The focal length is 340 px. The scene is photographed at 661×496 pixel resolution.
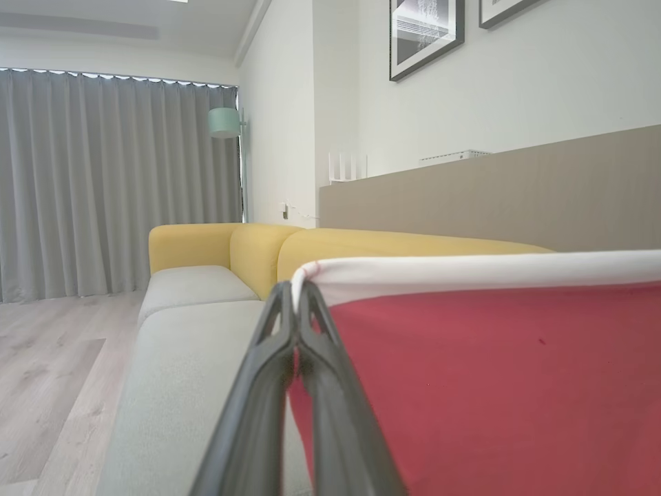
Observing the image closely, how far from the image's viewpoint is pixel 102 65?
2953mm

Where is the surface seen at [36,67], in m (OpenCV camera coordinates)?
(-2.619, -1.636, 2.703)

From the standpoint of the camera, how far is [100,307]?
2579 mm

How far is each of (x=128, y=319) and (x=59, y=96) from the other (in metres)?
2.232

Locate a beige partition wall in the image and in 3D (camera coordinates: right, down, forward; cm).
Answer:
(541, 185), at (47.0, -13.9, 80.4)

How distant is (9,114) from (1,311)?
1.734 m

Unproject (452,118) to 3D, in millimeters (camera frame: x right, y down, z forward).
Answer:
(465, -496, 1363)

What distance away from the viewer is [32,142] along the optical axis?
107.48 inches

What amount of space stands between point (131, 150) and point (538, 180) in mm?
3440

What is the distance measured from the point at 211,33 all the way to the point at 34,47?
5.215 ft

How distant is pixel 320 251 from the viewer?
1.166 meters

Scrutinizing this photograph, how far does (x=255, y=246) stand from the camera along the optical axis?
183.4 centimetres

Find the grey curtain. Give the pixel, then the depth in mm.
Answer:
(59, 185), 2850 mm

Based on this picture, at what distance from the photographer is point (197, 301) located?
4.751 ft

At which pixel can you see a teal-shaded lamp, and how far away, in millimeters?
(224, 122), 2945 millimeters

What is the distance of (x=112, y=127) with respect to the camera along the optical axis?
119.45 inches

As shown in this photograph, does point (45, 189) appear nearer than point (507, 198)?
No

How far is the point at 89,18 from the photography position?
2596mm

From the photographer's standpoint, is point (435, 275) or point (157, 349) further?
point (157, 349)

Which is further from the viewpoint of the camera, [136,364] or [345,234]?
[345,234]
